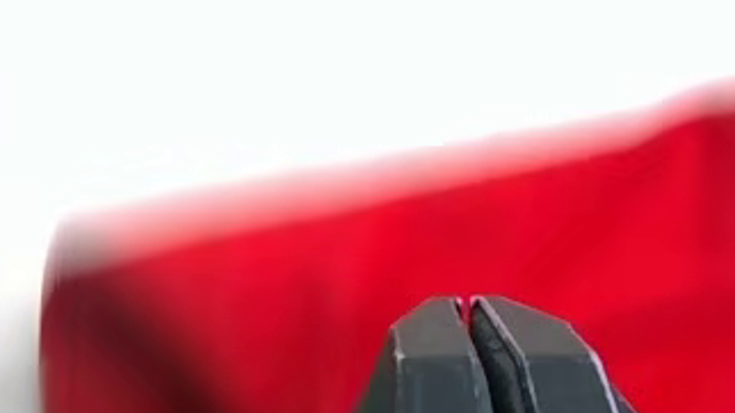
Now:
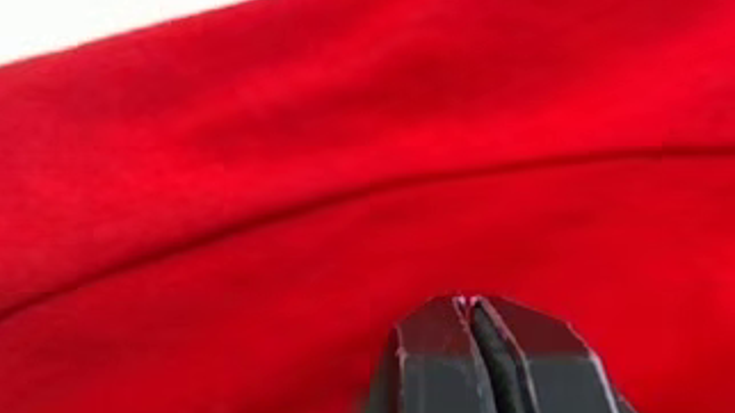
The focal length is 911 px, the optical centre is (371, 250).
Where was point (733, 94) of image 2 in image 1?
out of view
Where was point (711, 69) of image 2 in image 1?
out of view
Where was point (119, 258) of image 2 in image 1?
hidden
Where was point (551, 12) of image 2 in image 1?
out of view
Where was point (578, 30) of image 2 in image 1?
out of view
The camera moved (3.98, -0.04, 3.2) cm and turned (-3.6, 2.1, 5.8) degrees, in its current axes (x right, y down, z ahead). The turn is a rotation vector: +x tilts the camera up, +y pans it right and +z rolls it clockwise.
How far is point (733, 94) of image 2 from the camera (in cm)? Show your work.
In image 1: out of view, so can't triangulate
Estimated depth ≈ 11.2 cm
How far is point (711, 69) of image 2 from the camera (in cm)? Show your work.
In image 1: out of view, so can't triangulate
Estimated depth ≈ 11.5 cm
